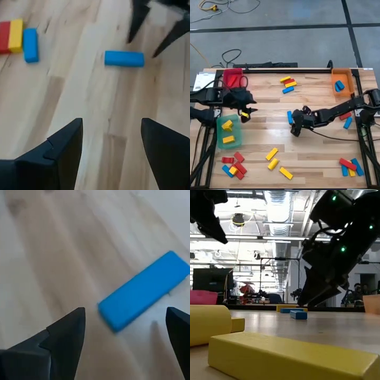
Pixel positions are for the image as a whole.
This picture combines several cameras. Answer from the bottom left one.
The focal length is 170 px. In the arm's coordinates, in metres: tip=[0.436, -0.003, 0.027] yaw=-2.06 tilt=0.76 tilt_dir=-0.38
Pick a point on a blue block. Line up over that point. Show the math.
Blue block: pixel (145, 290)
Going straight down, the gripper lands at: (126, 319)
Offset right in the picture ~ 0.015 m
Offset up in the picture ~ 0.021 m
Picture right, in the arm's axes = (cos(yaw), sin(yaw)) = (cos(-2.06), sin(-2.06)) = (-0.470, -0.883)
Picture up, in the arm's axes = (-sin(yaw), cos(yaw)) = (0.883, -0.470)
Move = offset right * picture right + offset up * picture up = 0.015 * (-0.470, -0.883) + 0.021 * (0.883, -0.470) = (0.011, -0.023) m
New position = tip + move = (0.436, -0.003) + (0.011, -0.023) = (0.447, -0.026) m
Length of the move = sqrt(0.011**2 + (-0.023)**2) = 0.025 m
Lined up already (within 0.02 m)? 0.025 >= 0.02, so no
